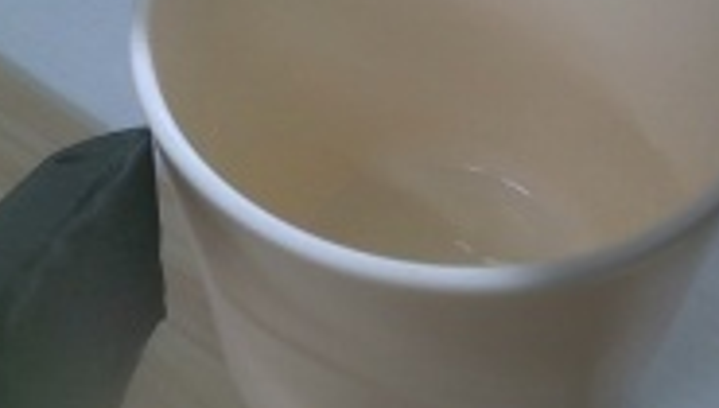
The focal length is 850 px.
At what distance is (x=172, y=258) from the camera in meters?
0.21

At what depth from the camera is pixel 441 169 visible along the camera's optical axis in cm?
18.8

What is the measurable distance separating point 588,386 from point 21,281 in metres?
0.07

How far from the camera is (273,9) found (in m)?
0.14

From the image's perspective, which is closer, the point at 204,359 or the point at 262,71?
the point at 262,71

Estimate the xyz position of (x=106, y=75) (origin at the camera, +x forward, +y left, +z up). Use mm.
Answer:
(221, 66, 34)

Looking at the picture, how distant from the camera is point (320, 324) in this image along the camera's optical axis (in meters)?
0.08

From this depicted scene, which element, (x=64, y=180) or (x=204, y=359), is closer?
(x=64, y=180)

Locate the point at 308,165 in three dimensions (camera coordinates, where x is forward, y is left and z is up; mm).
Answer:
(180, 11, 9)

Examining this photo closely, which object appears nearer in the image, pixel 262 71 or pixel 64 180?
pixel 64 180

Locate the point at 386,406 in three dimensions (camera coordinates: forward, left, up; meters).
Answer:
(0.117, -0.004, -0.027)

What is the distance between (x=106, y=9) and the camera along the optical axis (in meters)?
0.23

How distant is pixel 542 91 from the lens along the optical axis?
0.548 ft

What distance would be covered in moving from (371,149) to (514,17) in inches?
1.77

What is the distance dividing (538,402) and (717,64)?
0.05 metres

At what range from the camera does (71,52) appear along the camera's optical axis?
22.6 centimetres

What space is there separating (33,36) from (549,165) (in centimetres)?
14.4

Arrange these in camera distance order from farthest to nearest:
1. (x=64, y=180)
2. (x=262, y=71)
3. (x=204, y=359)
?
(x=204, y=359) > (x=262, y=71) > (x=64, y=180)

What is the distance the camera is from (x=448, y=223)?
0.18 meters

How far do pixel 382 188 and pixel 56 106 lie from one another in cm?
10.3

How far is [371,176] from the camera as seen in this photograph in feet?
0.62

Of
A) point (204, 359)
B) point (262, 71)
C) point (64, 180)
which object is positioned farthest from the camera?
point (204, 359)

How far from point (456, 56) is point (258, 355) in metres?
0.08
